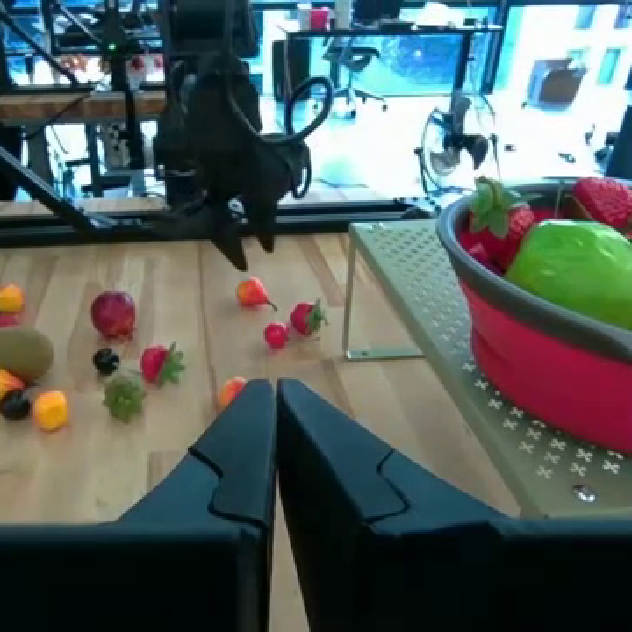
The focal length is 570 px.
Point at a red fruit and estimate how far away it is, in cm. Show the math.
Pixel: (113, 308)
Opposite edges: (113, 292), (113, 337)
Size in the image = 337 - 292 = 45 px
Actual size: about 4.7 cm
Depth = focal length * actual size / size in the image = 570 * 4.7 / 45 = 59.5 cm
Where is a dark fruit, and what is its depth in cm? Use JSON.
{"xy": [104, 359], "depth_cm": 53.4}
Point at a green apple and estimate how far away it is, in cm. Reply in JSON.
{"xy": [580, 265], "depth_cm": 27.0}
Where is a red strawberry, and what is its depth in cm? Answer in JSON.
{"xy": [308, 316], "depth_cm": 59.0}
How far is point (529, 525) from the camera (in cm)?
3.6
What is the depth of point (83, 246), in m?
0.79
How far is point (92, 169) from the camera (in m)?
2.67
